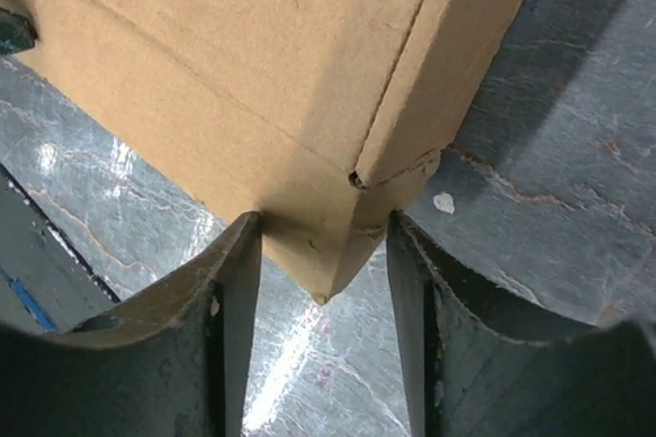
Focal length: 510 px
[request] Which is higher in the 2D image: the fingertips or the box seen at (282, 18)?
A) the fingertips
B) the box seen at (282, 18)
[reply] B
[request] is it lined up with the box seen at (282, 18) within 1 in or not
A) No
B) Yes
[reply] A
